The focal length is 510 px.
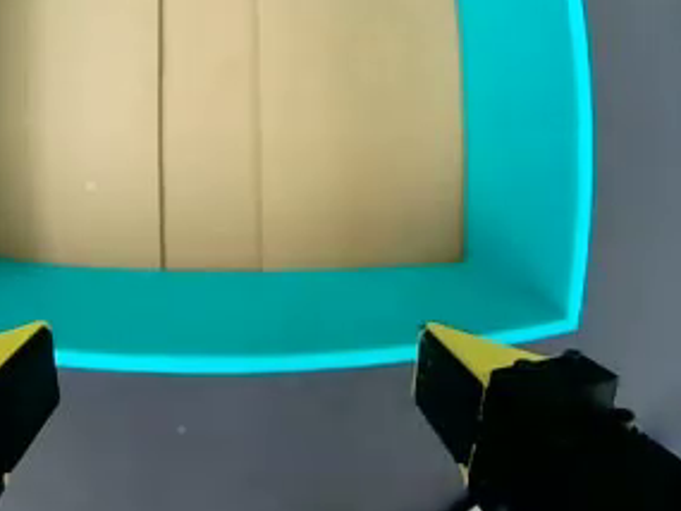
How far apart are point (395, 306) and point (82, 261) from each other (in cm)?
20.7

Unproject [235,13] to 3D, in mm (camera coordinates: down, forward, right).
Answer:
(-157, 297, -66)

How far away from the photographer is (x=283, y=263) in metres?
0.34

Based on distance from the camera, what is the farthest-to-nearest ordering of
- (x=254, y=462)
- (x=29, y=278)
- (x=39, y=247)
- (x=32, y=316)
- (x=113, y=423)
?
(x=254, y=462)
(x=113, y=423)
(x=39, y=247)
(x=29, y=278)
(x=32, y=316)

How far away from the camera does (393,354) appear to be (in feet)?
0.74

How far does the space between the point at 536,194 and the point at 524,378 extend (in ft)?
0.69

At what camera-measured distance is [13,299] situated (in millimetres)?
239

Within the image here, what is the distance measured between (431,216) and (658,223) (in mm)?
252

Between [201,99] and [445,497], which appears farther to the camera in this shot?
[445,497]

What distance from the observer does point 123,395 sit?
348mm

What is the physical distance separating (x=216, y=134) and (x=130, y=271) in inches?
4.27

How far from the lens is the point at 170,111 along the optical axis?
0.30 m

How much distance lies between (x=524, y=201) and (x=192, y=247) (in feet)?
0.69

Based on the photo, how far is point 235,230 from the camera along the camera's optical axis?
1.082ft

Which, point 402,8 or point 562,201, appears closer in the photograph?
point 562,201

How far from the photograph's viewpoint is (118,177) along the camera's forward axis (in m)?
0.31

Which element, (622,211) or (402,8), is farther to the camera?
(622,211)

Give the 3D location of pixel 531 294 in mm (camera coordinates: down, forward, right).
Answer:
(27, 278, 110)

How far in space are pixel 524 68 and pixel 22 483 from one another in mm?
495

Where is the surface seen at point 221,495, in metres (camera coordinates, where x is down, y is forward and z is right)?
(0.207, 0.385, -0.088)

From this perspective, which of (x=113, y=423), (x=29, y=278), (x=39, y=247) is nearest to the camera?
(x=29, y=278)

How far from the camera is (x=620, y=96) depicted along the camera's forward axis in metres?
0.38

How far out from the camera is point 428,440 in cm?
41.0
